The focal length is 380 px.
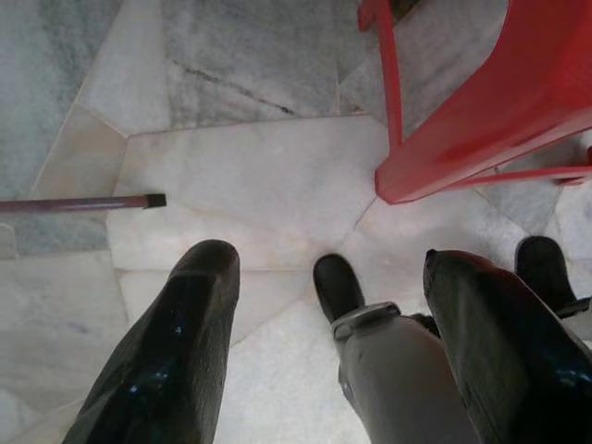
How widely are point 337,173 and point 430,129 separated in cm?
27.3

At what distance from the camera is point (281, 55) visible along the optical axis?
636mm

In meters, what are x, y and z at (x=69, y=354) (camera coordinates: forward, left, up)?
(0.665, 0.407, -0.244)

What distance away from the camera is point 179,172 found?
0.650 meters

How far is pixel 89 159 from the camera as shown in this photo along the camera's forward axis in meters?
0.657

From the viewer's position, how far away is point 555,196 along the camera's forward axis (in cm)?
62.0

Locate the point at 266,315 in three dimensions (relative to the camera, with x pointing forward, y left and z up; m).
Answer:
(0.646, 0.053, -0.167)

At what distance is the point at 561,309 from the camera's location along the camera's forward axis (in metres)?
0.546

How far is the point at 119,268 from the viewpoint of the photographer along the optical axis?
657mm

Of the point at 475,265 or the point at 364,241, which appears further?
the point at 364,241

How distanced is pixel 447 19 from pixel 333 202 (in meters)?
0.355

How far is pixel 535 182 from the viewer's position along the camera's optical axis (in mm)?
621

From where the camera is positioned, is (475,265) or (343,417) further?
(343,417)

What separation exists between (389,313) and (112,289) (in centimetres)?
53.4

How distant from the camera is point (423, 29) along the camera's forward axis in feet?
2.038

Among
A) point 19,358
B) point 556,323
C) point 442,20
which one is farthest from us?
point 19,358

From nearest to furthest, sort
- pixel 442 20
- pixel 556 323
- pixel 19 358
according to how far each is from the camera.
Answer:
pixel 556 323 < pixel 442 20 < pixel 19 358

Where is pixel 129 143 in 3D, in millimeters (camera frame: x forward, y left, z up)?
(653, 294, 131)

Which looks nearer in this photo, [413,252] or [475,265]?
[475,265]

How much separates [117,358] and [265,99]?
621mm

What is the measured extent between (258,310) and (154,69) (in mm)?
452

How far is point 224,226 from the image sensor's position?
0.648 metres

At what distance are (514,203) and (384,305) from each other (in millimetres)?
428
